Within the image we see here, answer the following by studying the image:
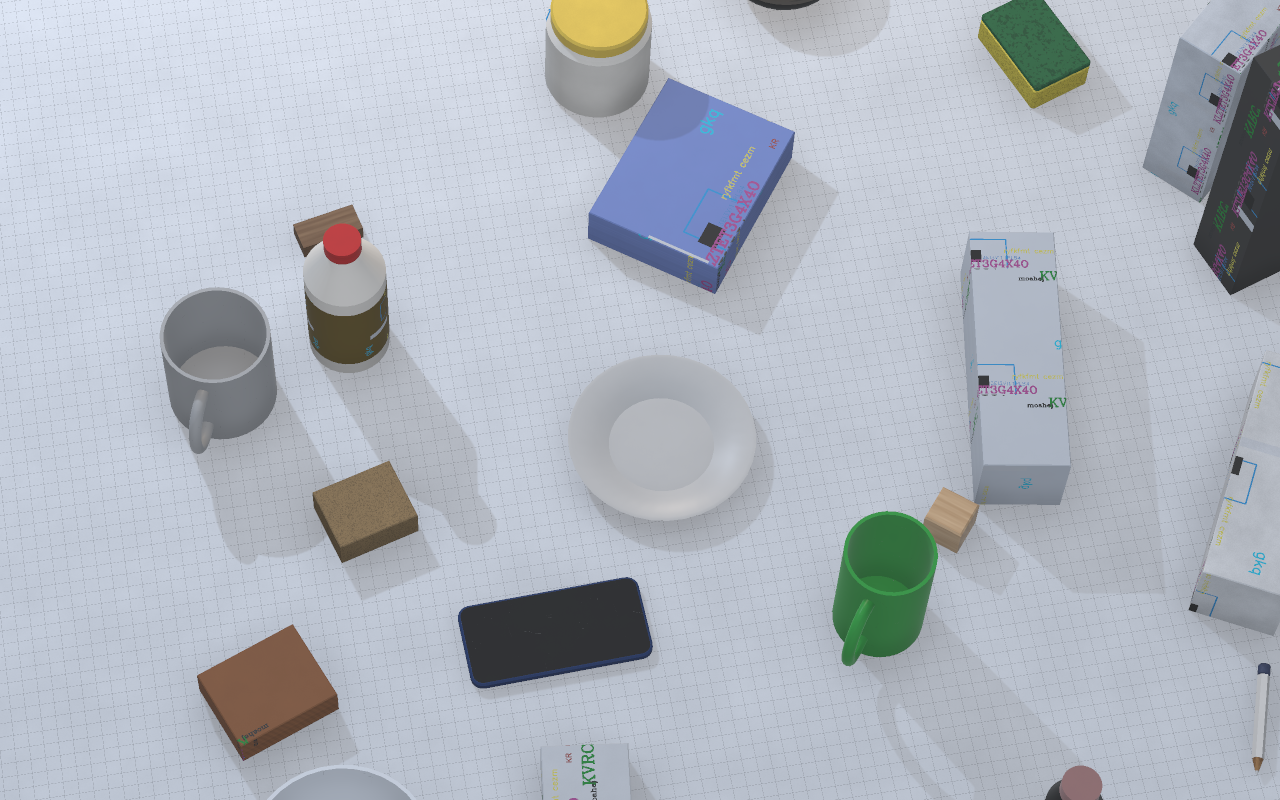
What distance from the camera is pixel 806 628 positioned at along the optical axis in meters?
2.849

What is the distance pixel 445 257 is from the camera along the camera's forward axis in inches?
118.20

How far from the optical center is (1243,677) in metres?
2.840

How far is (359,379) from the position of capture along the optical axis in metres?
2.944

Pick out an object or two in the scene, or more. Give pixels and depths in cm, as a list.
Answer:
- jar [598, 54]: 299.0 cm
- box [1014, 369]: 288.9 cm

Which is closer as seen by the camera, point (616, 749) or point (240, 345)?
point (616, 749)

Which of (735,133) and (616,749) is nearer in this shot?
(616,749)

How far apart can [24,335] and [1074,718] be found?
0.907 m

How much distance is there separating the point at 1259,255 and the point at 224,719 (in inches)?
36.55

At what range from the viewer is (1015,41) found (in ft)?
10.120

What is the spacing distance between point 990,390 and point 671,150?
34.9cm

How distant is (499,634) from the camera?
2.828m

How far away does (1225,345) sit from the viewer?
117.55 inches

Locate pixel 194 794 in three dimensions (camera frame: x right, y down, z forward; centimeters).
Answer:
(-34.2, 30.3, 276.4)

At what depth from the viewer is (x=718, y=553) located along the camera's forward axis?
2878 millimetres

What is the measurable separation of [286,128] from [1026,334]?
65.5 centimetres

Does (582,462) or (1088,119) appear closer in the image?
(582,462)

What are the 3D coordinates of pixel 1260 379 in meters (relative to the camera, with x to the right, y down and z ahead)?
(0.498, -0.016, 2.890)
